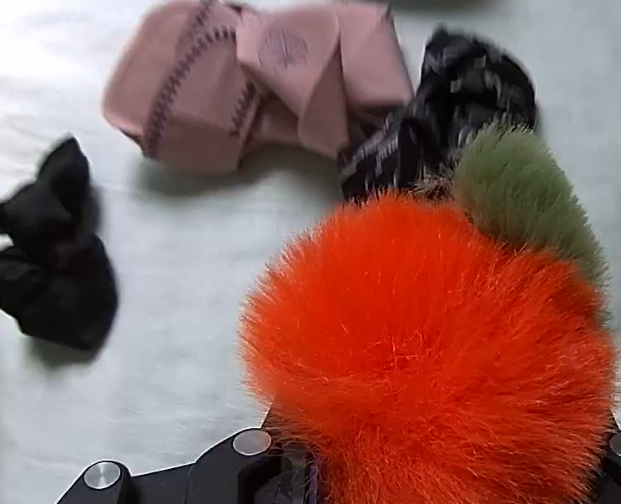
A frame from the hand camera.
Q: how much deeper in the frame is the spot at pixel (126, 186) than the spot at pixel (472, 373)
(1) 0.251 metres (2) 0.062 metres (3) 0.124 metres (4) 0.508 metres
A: (3) 0.124 metres
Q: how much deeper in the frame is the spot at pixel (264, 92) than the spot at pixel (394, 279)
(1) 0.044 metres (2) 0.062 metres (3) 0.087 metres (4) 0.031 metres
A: (3) 0.087 metres
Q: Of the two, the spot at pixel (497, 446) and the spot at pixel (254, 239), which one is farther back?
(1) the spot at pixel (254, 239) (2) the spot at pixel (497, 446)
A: (1) the spot at pixel (254, 239)
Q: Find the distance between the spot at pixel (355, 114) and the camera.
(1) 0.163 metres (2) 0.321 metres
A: (1) 0.163 metres
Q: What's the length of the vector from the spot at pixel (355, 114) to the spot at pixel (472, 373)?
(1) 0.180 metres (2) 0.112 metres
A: (2) 0.112 metres
